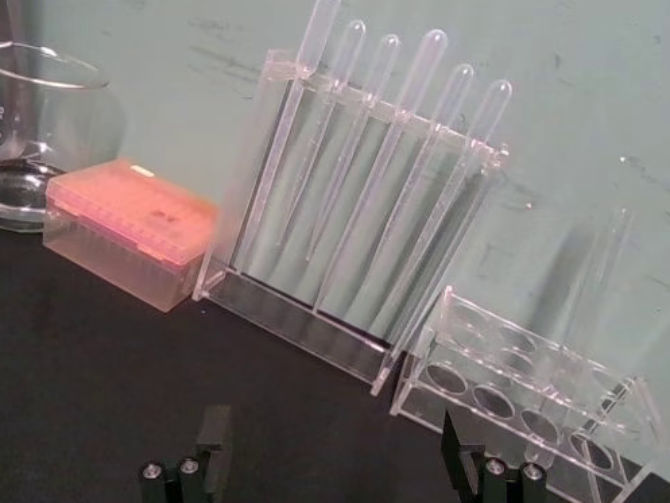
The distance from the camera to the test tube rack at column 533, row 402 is 42.4 cm.
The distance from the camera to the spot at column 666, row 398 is 40.6 cm.
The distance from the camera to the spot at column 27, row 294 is 33.3 cm.
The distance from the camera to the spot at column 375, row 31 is 36.5 cm.
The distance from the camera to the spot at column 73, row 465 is 24.6 cm.
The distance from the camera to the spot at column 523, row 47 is 34.5 cm.
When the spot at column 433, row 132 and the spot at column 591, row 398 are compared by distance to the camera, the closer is the spot at column 433, row 132.
